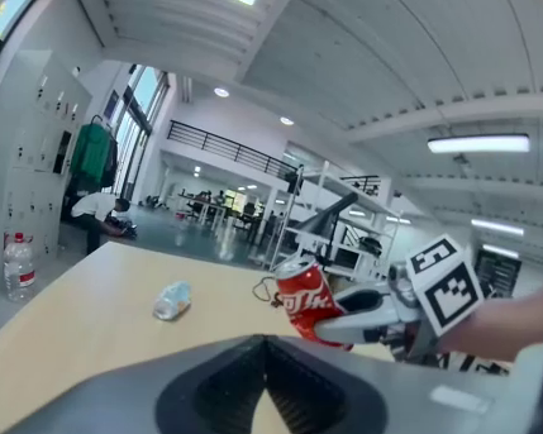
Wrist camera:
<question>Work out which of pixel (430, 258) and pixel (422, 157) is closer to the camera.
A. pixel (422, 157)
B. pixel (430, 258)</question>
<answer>B</answer>
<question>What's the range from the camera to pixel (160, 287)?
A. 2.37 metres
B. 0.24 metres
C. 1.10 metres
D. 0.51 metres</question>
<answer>D</answer>
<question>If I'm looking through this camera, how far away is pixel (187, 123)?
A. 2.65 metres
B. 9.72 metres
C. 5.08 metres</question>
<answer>C</answer>
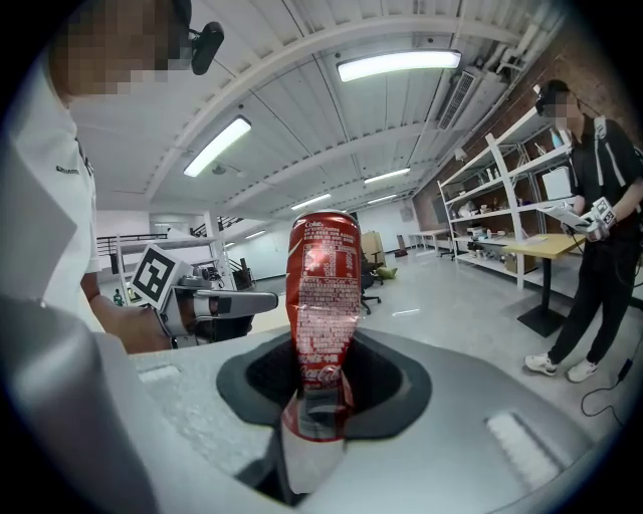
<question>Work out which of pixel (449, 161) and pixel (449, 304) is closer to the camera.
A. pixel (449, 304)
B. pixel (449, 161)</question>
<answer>A</answer>
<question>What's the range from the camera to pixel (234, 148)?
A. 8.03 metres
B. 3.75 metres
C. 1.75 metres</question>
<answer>C</answer>
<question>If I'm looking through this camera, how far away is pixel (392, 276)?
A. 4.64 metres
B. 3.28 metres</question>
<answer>B</answer>
